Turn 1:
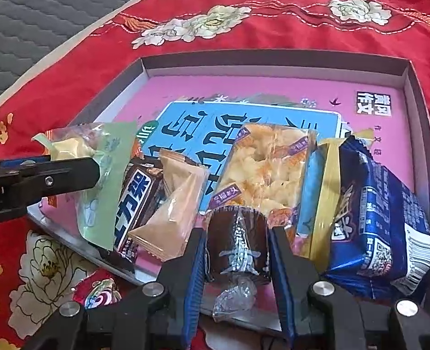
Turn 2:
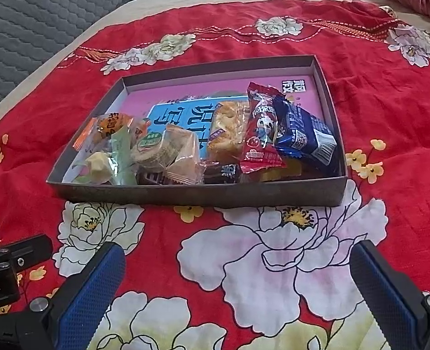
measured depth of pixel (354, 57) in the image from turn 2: 0.355 m.
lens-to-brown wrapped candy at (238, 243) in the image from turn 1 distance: 0.104 m.
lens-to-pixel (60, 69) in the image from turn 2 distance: 0.573 m.
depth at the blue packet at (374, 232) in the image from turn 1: 0.092 m.
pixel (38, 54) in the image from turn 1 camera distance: 0.593 m.
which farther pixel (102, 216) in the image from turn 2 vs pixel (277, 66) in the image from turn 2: Pixel (277, 66) in the image from turn 2.
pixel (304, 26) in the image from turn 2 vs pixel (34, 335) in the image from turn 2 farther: Pixel (304, 26) in the image from turn 2.
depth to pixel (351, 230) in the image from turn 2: 0.193 m.
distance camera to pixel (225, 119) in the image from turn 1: 0.235 m.
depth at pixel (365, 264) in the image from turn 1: 0.086 m.
